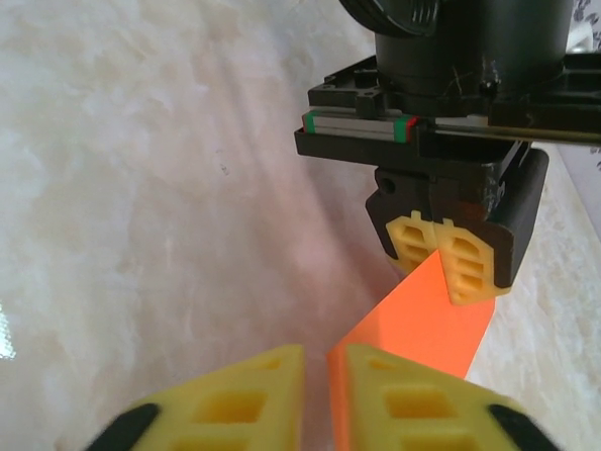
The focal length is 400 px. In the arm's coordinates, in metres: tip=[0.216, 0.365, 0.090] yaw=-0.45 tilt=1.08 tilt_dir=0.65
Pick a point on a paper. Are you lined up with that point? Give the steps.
Paper: pixel (424, 320)
Where the gripper would land if lowered straight down: (186, 378)
Error right in the image ≈ 0.048 m
Error up in the image ≈ 0.016 m
Image right, in the arm's axes = (cos(yaw), sin(yaw)) = (cos(-0.45), sin(-0.45)) = (0.900, -0.435)
Image up, in the arm's axes = (-sin(yaw), cos(yaw)) = (0.435, 0.900)
Move = error right · image right + error up · image up = 0.048 · (0.900, -0.435) + 0.016 · (0.435, 0.900) = (0.050, -0.006) m
Target = tip + move = (0.216, 0.365) + (0.050, -0.006) = (0.266, 0.359) m
Distance to move = √(0.050² + (-0.006)²) = 0.050 m
Lined up (within 0.02 m)? 0.050 ≥ 0.02, so no
